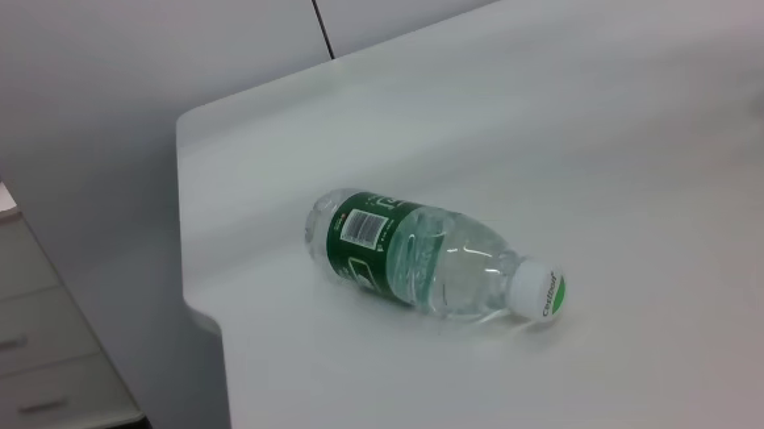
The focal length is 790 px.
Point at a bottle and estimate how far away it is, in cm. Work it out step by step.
Pixel: (428, 261)
Edge pixels: (421, 313), (448, 211)
Apparent size = sqrt((448 - 421)^2 + (313 - 211)^2) = 106 px
Real size: about 6.2 cm
Distance = focal length * real size / apparent size = 790 * 6.2 / 106 = 46.2 cm
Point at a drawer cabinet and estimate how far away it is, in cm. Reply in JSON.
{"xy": [28, 358], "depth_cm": 147.5}
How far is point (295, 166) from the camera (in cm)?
71.0
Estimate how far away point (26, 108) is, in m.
0.863
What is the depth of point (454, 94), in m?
0.756
